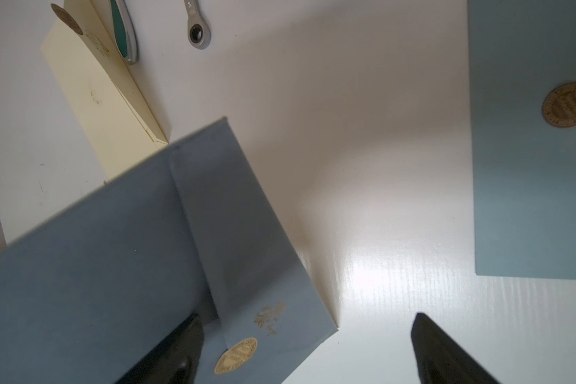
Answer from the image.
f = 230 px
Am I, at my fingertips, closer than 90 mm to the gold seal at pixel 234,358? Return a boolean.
true

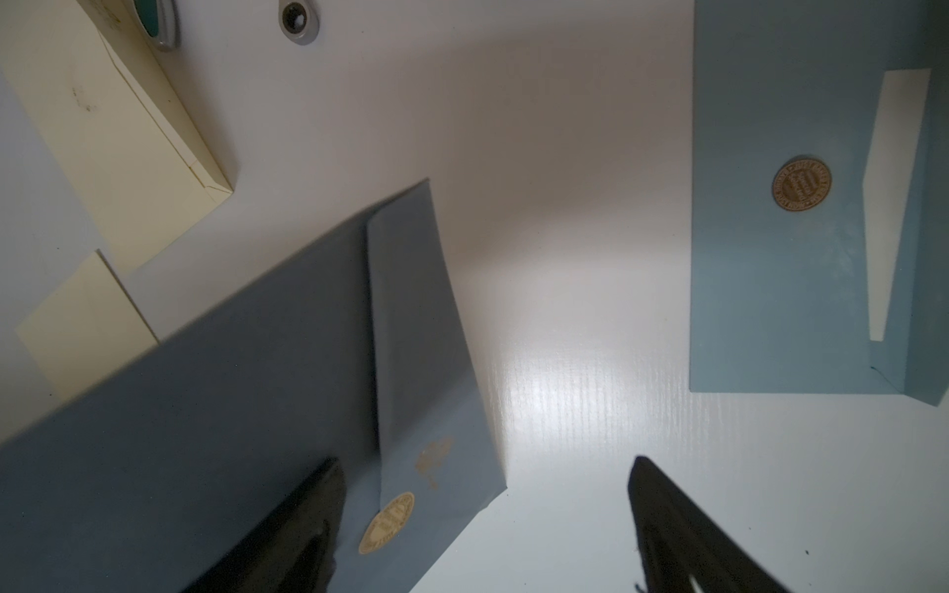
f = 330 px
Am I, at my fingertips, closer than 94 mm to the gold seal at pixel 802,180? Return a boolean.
false

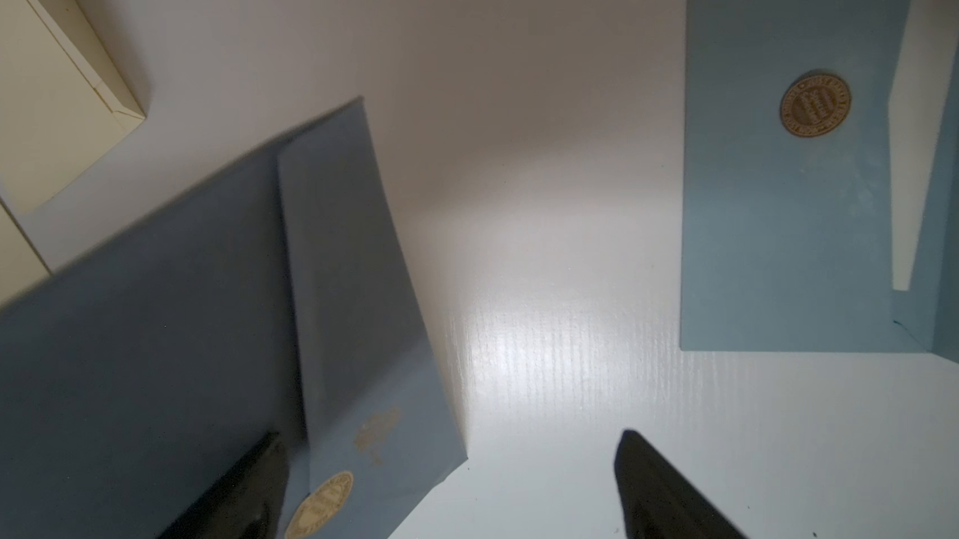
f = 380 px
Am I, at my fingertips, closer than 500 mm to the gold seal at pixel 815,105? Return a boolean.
true

